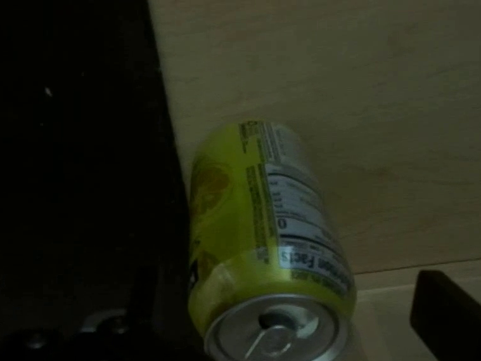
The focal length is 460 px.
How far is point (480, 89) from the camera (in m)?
0.23
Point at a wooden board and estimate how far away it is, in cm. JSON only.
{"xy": [440, 96], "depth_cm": 23.7}
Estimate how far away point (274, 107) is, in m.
0.24
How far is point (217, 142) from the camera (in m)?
0.23
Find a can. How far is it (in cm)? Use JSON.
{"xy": [271, 283], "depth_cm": 15.9}
